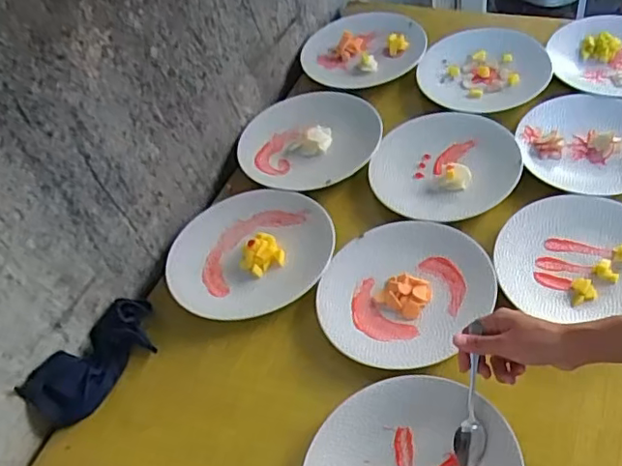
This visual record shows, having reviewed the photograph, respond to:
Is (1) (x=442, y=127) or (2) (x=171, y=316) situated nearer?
(2) (x=171, y=316)

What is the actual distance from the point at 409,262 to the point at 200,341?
0.255 metres

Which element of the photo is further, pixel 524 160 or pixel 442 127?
pixel 442 127

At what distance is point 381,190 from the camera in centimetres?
76.3

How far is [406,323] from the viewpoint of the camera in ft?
2.066

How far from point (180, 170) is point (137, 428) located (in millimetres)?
324

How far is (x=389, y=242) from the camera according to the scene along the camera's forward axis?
710mm

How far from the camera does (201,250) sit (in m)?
0.774

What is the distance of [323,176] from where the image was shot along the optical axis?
0.827 m

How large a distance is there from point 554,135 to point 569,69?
160mm

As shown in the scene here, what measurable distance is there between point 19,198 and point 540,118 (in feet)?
2.048

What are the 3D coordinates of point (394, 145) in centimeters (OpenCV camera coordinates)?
(12.0, -11.9, 80.7)

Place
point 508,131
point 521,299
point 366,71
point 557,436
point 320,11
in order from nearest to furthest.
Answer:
point 557,436 → point 521,299 → point 508,131 → point 366,71 → point 320,11

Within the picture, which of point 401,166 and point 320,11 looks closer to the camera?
point 401,166

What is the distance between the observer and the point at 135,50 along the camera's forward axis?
70.9 centimetres

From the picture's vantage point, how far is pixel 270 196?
80.6cm

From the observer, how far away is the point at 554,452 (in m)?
0.497

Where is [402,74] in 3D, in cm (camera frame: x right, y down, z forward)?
(14.6, -23.8, 89.8)

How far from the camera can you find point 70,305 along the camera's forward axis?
678mm

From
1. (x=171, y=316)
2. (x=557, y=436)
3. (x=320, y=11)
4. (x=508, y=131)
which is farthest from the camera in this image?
(x=320, y=11)

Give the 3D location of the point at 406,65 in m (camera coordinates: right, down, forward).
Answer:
(0.161, -0.267, 0.949)

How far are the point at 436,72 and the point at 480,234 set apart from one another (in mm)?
327

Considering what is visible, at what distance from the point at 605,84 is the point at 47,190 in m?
0.723
